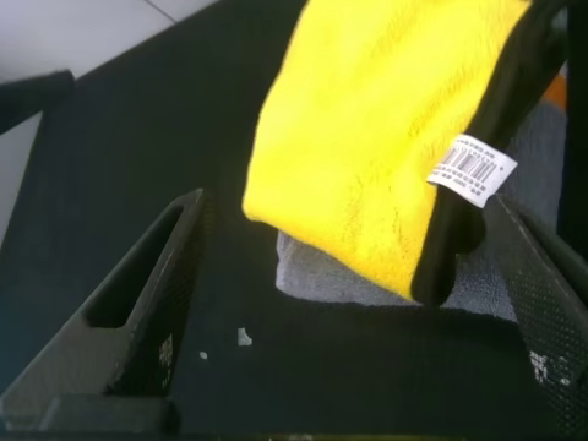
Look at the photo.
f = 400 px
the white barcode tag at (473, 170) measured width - 1 inch
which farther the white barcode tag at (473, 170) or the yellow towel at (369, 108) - the yellow towel
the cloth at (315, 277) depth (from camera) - 9 inches
